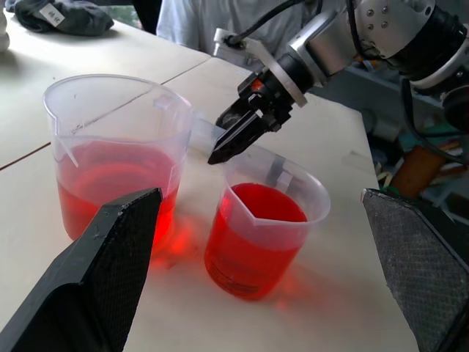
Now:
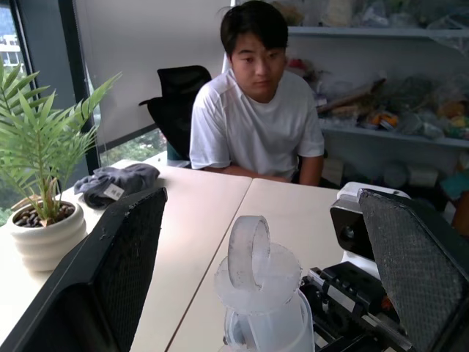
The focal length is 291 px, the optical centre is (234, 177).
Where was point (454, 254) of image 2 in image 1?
on the gripper
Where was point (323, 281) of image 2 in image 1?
moved
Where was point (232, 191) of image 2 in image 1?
[185, 58]
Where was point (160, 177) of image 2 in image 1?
[113, 28]
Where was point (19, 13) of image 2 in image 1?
out of view
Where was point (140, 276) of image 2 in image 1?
on the gripper
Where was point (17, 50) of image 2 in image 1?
out of view
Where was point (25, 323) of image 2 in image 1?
on the gripper
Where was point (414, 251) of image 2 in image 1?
on the gripper
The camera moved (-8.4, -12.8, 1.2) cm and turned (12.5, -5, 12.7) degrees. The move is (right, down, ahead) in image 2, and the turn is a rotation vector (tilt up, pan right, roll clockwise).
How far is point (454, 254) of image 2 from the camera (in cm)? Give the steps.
Match in image 1: it moves with the camera, so can't triangulate
Depth by eye ≈ 6.1 cm
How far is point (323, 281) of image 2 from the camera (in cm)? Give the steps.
Match in image 1: it moved, so can't triangulate
Depth by eye ≈ 18.2 cm
